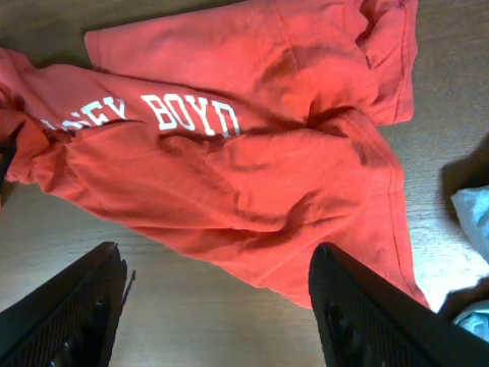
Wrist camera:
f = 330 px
Under 110 millimetres from my fingertips to the orange garment at 209,142? Yes or no? -> no
